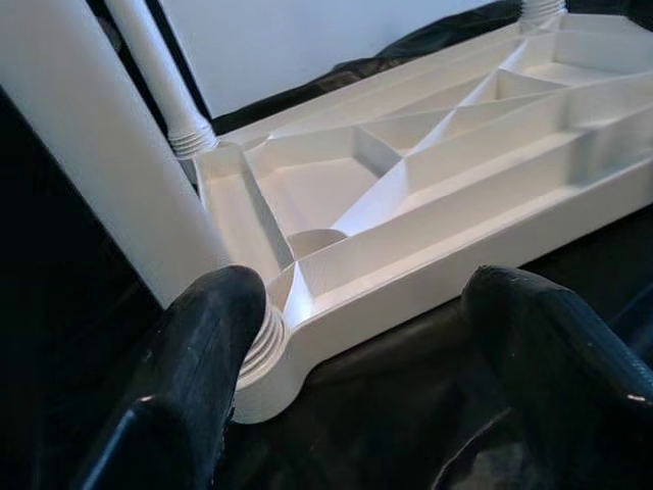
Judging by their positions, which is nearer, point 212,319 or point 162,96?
point 212,319

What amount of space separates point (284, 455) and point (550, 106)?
0.827 ft

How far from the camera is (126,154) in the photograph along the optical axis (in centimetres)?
13.8

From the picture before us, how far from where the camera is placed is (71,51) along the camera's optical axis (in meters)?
0.123

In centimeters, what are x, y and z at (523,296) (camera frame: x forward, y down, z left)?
(7.7, 1.0, -3.6)

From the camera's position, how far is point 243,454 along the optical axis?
189mm

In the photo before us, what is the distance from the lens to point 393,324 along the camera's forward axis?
21.0cm

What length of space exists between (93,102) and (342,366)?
5.96 inches

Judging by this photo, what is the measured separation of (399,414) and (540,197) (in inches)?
5.08

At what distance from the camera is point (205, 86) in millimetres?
675

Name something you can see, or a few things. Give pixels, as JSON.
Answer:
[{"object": "corner socket", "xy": [268, 342]}]

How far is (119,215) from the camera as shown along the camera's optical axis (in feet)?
0.479

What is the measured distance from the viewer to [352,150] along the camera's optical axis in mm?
356

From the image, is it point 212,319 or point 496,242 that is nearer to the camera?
point 212,319

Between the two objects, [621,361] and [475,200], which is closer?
[621,361]

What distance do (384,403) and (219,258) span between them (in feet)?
0.316

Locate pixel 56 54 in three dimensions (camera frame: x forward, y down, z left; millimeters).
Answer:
(122, -56, 81)

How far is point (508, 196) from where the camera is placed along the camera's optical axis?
0.213 meters
